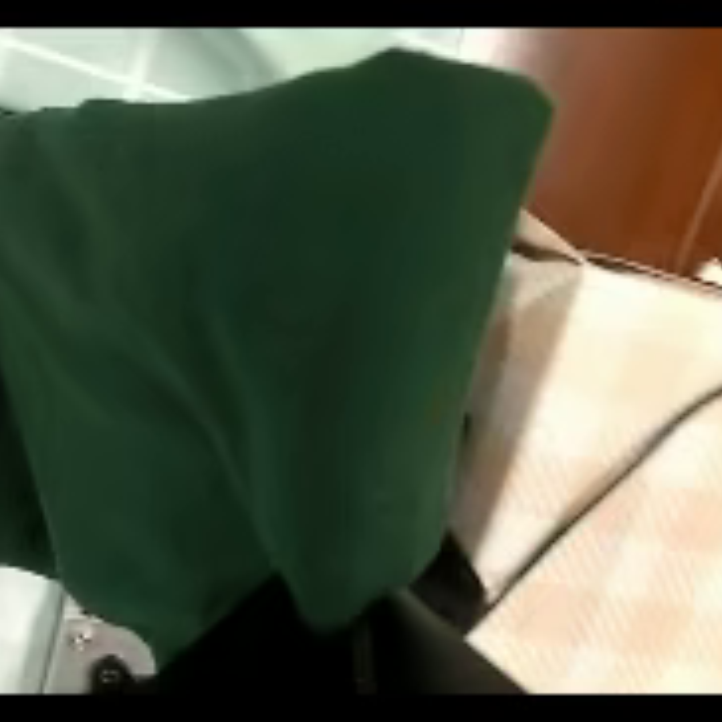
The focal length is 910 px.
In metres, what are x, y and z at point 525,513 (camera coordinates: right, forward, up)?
(0.072, 0.396, -0.067)

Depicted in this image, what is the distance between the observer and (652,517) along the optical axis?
416 millimetres

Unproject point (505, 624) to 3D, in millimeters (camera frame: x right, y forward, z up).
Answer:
(65, 406, -119)

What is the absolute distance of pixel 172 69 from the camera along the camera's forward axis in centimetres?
38.7

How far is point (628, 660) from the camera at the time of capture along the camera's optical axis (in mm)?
434

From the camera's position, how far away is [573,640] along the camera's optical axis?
42.1 centimetres

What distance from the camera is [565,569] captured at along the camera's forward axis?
40.9 cm

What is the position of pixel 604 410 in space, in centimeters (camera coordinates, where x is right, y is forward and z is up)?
(10.5, 39.5, -2.1)

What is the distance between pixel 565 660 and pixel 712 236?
0.56 m

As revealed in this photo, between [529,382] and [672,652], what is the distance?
6.44 inches

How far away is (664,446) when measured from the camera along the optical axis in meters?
0.41

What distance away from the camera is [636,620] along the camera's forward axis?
0.43 m

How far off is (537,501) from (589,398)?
50mm

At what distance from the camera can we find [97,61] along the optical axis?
379mm

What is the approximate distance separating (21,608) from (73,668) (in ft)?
0.13

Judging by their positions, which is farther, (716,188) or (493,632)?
(716,188)

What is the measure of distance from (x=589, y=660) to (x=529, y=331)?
16.4 cm

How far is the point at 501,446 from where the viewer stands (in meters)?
0.39

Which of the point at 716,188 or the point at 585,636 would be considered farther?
the point at 716,188

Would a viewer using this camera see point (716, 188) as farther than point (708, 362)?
Yes

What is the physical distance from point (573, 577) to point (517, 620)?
0.03m
